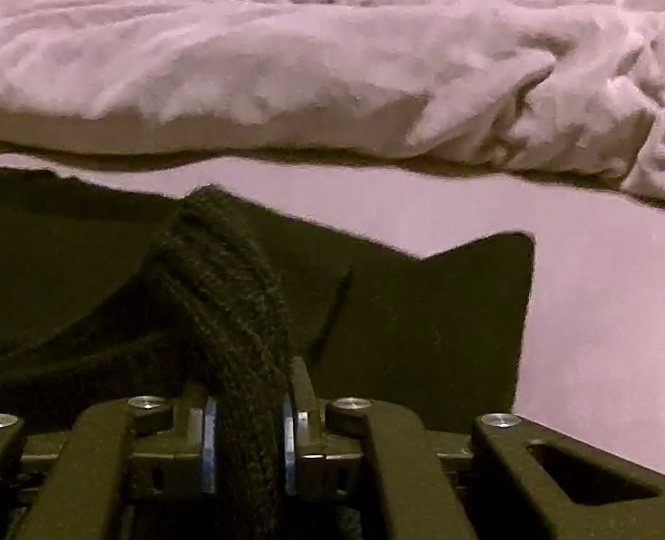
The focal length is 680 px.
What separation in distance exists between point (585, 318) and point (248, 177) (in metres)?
0.299

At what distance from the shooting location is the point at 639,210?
55.1 centimetres

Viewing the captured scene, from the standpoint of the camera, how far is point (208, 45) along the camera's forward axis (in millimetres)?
576

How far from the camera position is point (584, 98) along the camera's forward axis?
1.827ft

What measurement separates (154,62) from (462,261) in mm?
347

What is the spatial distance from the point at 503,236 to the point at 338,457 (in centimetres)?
31.4

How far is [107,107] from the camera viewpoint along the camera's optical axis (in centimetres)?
56.5

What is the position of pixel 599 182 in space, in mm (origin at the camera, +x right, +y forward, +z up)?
(247, 591, 75)

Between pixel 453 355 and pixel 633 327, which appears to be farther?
pixel 633 327

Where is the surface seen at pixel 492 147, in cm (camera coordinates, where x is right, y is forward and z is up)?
(14.4, 59.3, 10.7)

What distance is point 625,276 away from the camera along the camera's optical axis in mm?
458

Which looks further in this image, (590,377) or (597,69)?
(597,69)

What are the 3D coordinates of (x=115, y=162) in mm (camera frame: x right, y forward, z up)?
(-196, 590, 96)

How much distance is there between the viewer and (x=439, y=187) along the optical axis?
0.573 meters

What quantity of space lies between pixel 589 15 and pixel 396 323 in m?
0.409

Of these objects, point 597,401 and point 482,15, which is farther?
point 482,15

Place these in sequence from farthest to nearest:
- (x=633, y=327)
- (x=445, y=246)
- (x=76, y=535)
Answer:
(x=445, y=246)
(x=633, y=327)
(x=76, y=535)

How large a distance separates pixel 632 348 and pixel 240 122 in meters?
0.370

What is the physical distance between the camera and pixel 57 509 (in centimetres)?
6.7

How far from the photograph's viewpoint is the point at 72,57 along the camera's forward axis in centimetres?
57.8

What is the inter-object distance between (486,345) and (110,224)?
26.3 cm

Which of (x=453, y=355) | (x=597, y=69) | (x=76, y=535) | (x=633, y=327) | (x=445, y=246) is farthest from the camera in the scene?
(x=597, y=69)

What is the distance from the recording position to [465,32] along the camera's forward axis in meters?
0.582
